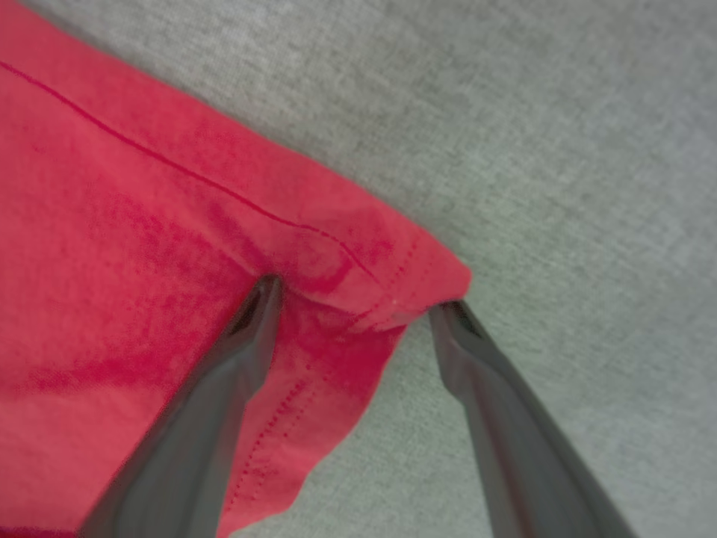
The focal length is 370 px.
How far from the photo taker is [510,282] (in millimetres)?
96

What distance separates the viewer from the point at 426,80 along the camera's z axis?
0.251ft

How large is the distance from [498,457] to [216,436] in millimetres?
50

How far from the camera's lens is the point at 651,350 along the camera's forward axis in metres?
0.110

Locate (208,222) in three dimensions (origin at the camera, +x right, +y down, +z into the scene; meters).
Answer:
(-0.034, -0.011, 0.082)

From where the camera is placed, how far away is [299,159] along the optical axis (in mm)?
78

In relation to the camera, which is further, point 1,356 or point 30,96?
point 1,356

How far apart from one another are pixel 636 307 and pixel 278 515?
13.3cm

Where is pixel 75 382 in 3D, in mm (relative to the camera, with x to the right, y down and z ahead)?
(-77, 31, 96)

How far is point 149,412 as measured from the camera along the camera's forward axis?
0.331 ft

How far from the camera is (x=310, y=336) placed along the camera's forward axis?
0.097 metres

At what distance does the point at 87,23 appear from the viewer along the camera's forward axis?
0.067 metres

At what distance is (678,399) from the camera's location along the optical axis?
11.9cm

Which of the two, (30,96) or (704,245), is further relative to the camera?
(704,245)

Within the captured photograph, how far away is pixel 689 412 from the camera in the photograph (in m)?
0.122

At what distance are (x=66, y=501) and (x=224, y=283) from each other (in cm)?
9.7

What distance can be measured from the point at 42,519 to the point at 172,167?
130 millimetres

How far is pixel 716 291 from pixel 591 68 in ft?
0.249

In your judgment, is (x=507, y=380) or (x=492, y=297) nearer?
(x=507, y=380)

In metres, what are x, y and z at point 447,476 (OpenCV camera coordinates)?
(0.030, 0.070, 0.125)

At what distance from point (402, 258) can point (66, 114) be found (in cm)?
7.8
